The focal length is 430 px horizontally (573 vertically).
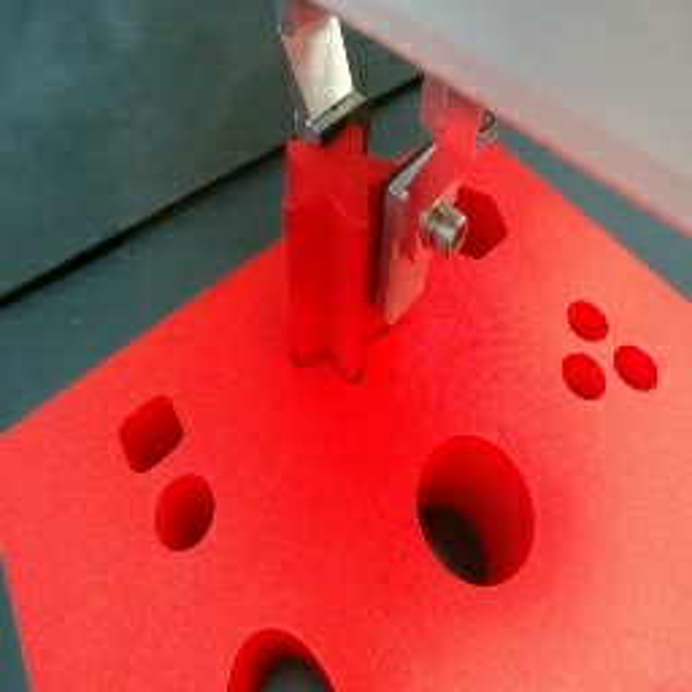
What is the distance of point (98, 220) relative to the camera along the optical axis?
0.833 feet

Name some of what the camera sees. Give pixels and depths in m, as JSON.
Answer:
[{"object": "wide red block", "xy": [325, 514], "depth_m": 0.129}]

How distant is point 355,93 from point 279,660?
134 millimetres

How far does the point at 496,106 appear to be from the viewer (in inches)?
2.84

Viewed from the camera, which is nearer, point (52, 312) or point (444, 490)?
point (444, 490)

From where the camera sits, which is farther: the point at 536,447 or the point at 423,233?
the point at 536,447

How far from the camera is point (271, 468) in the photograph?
13.5 cm

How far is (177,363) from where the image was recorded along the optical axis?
152 mm

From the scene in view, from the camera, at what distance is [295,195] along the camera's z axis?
0.375ft

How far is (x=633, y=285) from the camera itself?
16.9 cm

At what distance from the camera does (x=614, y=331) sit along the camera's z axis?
15.8 centimetres

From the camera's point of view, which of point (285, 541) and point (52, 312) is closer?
point (285, 541)

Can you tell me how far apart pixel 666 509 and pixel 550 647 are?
0.175 ft

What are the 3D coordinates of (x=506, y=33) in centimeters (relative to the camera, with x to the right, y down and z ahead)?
(2.7, -3.8, 6.8)

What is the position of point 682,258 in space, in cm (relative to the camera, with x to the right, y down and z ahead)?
(20.9, -4.1, 25.4)

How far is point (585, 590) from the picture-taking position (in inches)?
4.59

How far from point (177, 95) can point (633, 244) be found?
293 mm

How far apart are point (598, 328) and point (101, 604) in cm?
18.4
